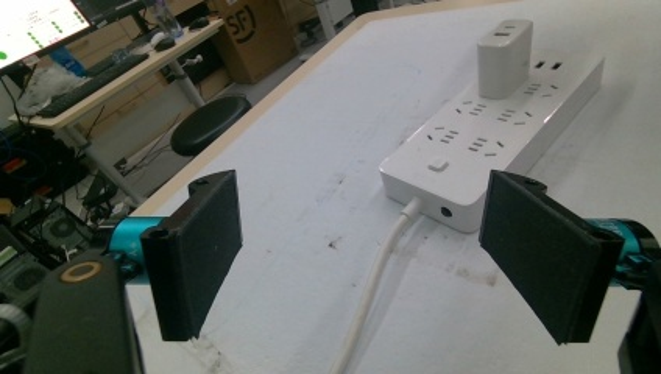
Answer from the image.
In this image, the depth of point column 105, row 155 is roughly 1.62 meters.
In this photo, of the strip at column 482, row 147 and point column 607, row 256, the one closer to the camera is point column 607, row 256.
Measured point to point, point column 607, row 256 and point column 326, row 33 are 2.43 meters apart.
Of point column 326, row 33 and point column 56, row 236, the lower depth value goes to point column 56, row 236.
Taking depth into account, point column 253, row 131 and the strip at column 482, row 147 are 0.31 meters apart.
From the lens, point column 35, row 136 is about 2.03 meters away.
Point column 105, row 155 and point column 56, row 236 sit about 0.46 meters from each other.
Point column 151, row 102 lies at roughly 1.75 meters from the camera.
